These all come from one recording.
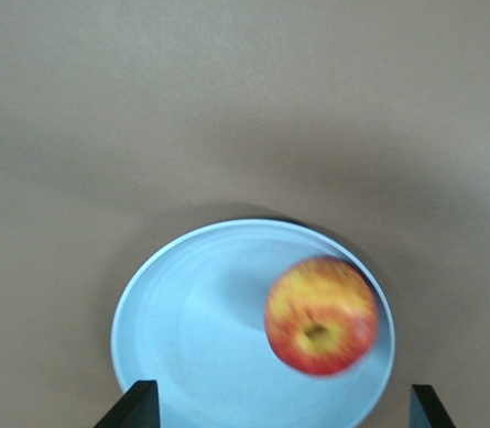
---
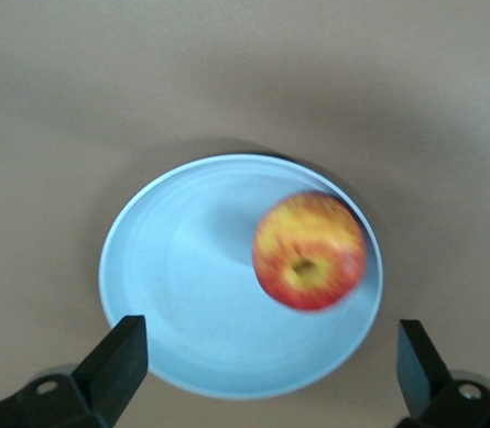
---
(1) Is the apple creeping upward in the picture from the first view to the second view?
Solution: Yes
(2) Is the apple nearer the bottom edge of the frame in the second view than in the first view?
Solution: No
